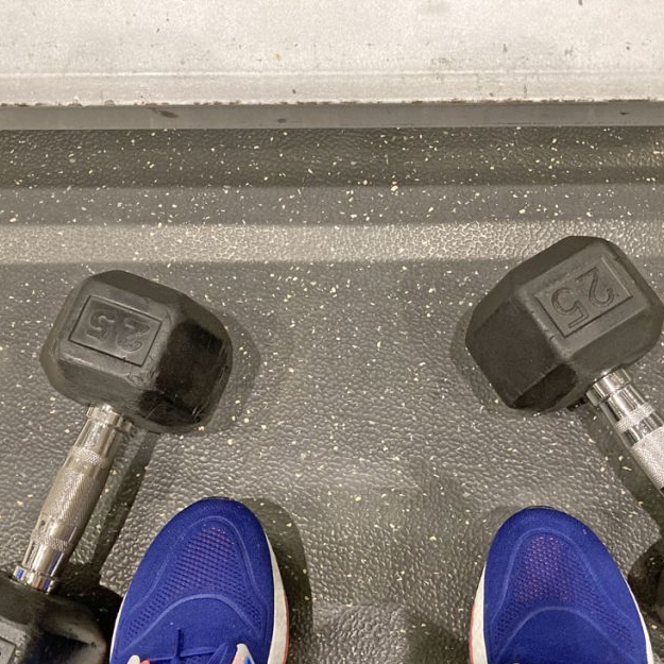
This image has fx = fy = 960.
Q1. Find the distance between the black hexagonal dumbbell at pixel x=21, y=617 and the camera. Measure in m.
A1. 0.532

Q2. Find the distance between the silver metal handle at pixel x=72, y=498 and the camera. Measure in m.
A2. 0.550

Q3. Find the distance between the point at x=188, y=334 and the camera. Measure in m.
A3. 0.553

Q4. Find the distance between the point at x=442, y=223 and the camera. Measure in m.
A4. 0.652

